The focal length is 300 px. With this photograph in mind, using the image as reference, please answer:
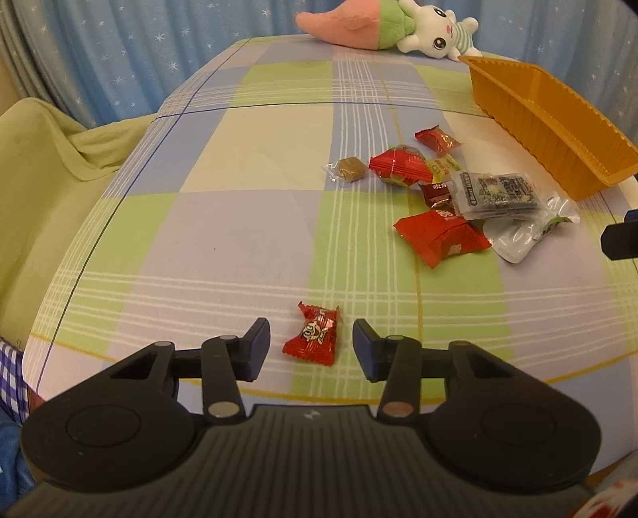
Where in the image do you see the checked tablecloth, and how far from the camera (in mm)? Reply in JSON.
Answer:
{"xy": [223, 238], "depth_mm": 239}

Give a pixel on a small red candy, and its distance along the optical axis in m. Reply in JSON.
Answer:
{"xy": [312, 334], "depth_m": 0.171}

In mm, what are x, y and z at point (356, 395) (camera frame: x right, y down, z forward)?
(27, 86, 162)

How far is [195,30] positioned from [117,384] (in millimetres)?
951

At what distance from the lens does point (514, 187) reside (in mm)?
197

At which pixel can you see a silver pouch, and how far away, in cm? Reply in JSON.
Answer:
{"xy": [518, 234], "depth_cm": 20.0}

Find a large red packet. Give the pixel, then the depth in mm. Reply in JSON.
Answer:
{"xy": [443, 237], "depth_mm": 196}

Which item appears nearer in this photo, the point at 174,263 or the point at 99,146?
the point at 174,263

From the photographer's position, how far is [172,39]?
0.652m

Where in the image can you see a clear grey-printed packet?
(494,195)

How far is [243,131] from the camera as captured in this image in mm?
332

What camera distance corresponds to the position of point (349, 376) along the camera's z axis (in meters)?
0.170

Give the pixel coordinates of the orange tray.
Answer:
(558, 119)

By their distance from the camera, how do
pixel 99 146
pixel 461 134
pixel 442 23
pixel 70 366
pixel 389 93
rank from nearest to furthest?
pixel 70 366 → pixel 461 134 → pixel 389 93 → pixel 442 23 → pixel 99 146

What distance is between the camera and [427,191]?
0.236 meters

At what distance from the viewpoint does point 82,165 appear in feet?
2.826

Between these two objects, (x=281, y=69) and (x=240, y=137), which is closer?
(x=240, y=137)

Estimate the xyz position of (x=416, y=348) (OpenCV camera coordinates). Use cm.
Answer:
(3.4, 3.2, 9.1)

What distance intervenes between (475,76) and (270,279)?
0.376 metres

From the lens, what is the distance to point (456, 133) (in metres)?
0.310

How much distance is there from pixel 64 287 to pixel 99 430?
26.6cm

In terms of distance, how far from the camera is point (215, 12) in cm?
60.0

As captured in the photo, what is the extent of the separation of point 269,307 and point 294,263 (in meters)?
0.039
